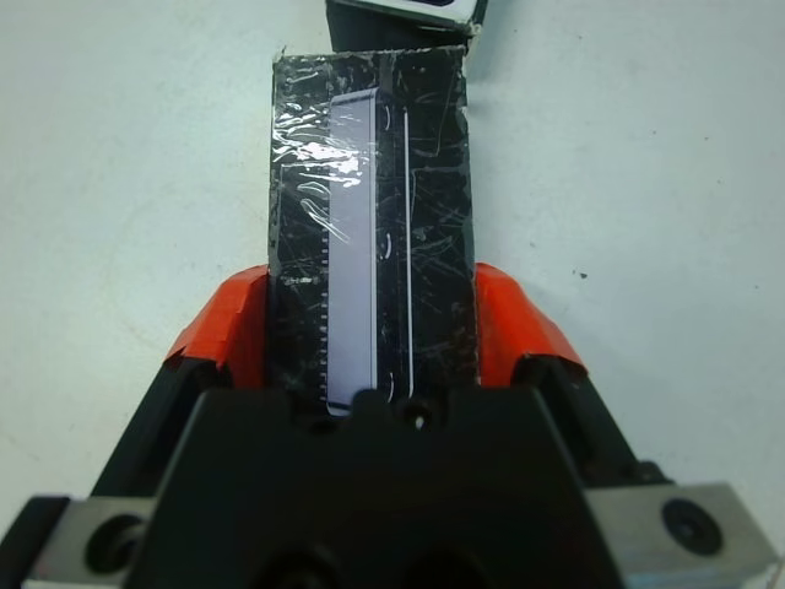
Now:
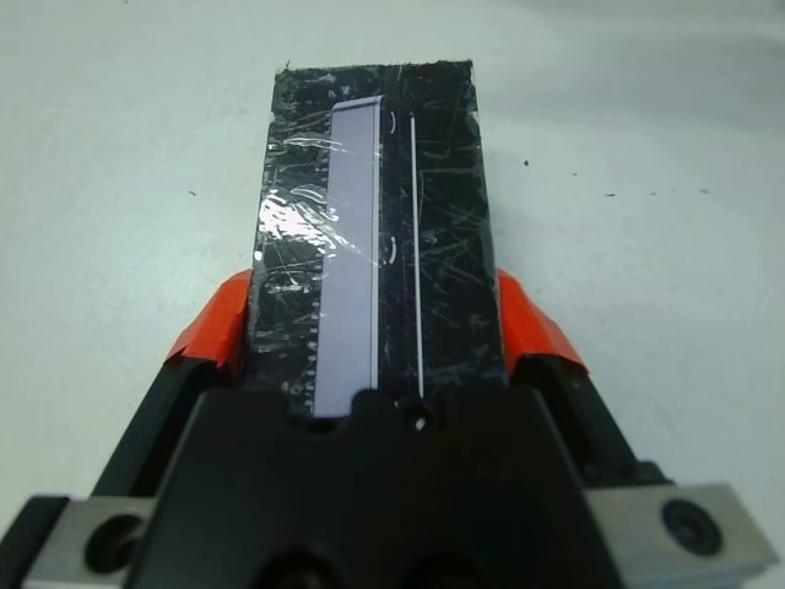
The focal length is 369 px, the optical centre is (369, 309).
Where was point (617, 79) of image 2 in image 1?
out of view
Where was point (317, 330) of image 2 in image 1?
moved
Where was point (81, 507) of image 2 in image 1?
on the gripper
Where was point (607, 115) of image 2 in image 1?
out of view
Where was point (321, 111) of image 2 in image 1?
moved
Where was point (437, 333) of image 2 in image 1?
moved
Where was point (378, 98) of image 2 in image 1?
moved
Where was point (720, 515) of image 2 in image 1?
on the gripper
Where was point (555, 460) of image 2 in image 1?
on the gripper
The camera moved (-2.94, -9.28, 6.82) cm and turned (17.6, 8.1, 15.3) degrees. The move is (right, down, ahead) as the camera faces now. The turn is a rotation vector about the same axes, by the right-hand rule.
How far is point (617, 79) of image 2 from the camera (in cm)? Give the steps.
In image 1: out of view, so can't triangulate
Estimated depth: about 16.9 cm
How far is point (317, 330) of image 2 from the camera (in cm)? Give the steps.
In image 1: it moved, so can't triangulate
Estimated depth: about 9.4 cm
